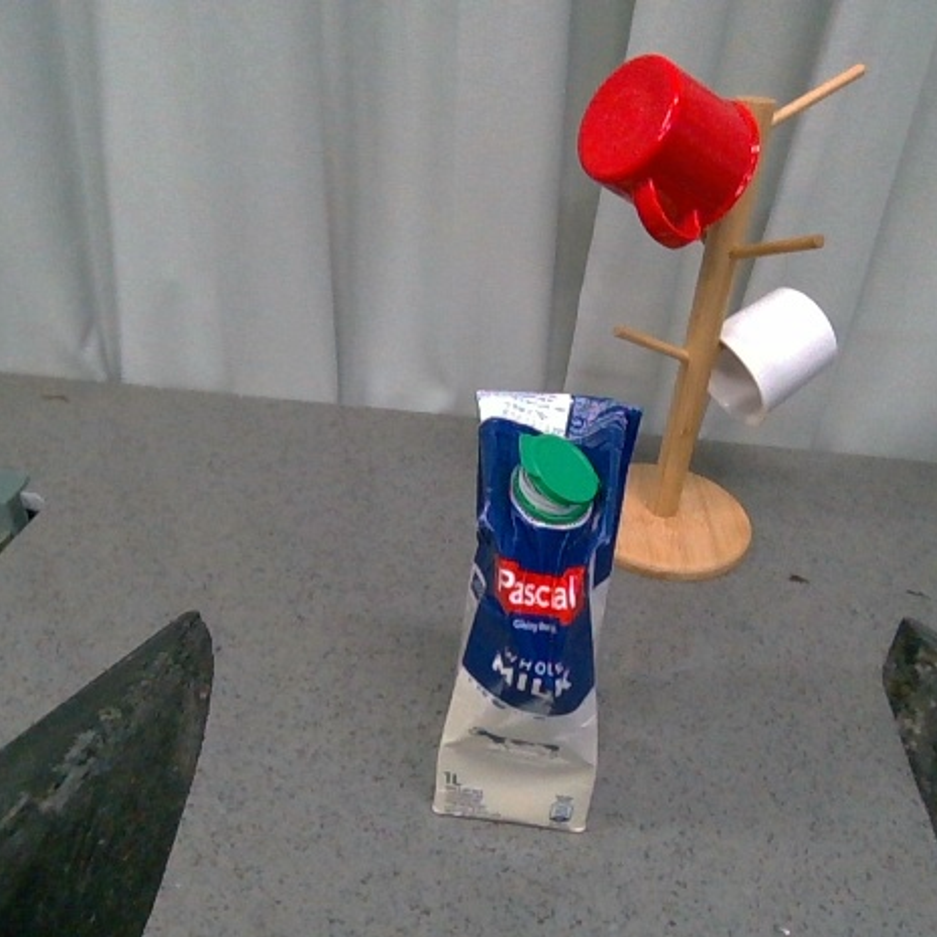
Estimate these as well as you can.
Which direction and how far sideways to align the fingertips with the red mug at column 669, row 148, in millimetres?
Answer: From here, 89 mm right.
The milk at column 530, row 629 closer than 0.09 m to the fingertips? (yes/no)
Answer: no
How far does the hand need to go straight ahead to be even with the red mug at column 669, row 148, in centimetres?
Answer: About 34.9 cm along the axis.
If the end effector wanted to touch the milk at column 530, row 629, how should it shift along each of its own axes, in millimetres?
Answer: Go 12 mm right, 122 mm down and 152 mm forward.
